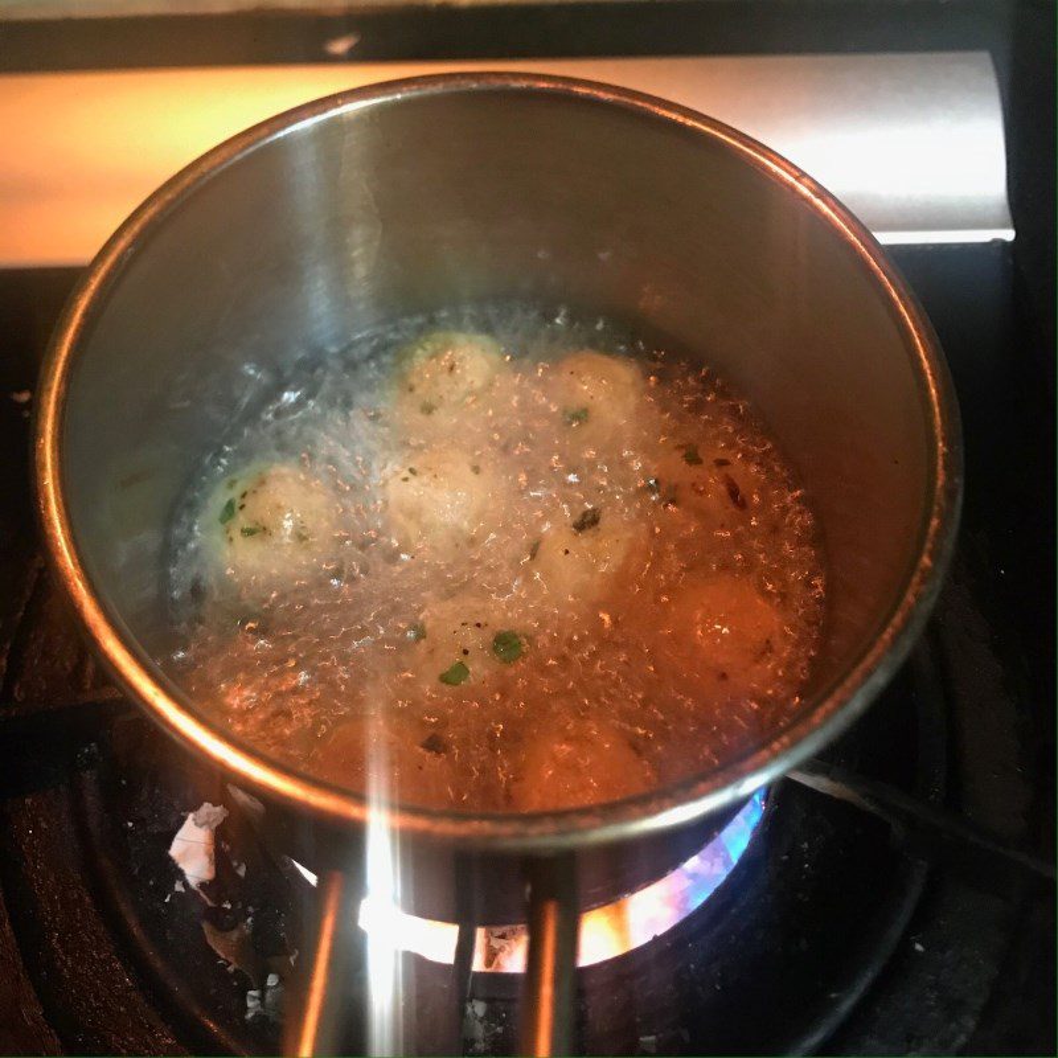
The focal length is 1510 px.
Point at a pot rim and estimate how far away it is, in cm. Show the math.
Location: (570, 820)
Edge pixels: (35, 450), (947, 562)
Apparent size = √((947 - 35)² + (562 - 450)²) = 919 px
True size ≈ 15.8 cm
Depth = focal length × true size / apparent size = 1510 × 15.8 / 919 = 26.0 cm
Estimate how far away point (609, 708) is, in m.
0.325
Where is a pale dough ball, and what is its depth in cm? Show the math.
Location: (389, 762)
Edge pixels: (322, 746), (458, 778)
Apparent size = √((458 - 322)² + (778 - 746)²) = 140 px
True size ≈ 2.8 cm
Depth = focal length × true size / apparent size = 1510 × 2.8 / 140 = 30.2 cm
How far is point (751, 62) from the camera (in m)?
0.387
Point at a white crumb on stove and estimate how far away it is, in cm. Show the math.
Location: (197, 844)
Edge pixels: (192, 888), (206, 802)
Apparent size = √((206 - 192)² + (888 - 802)²) = 87 px
True size ≈ 1.8 cm
Depth = focal length × true size / apparent size = 1510 × 1.8 / 87 = 31.2 cm
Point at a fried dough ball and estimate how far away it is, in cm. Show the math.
Location: (577, 767)
Edge pixels: (515, 776), (642, 758)
Apparent size = √((642 - 515)² + (776 - 758)²) = 128 px
True size ≈ 2.6 cm
Depth = focal length × true size / apparent size = 1510 × 2.6 / 128 = 30.7 cm
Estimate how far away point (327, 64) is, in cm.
38.6
